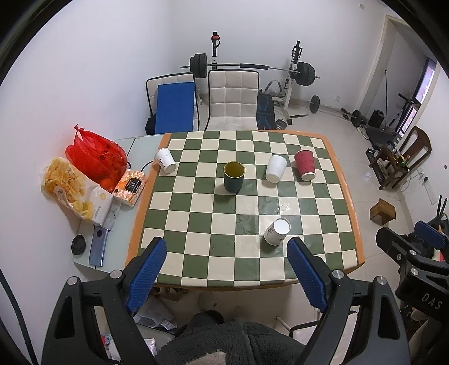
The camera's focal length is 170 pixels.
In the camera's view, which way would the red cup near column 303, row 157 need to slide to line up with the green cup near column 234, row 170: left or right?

Left.

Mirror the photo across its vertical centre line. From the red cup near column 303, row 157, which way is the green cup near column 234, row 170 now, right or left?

Right.

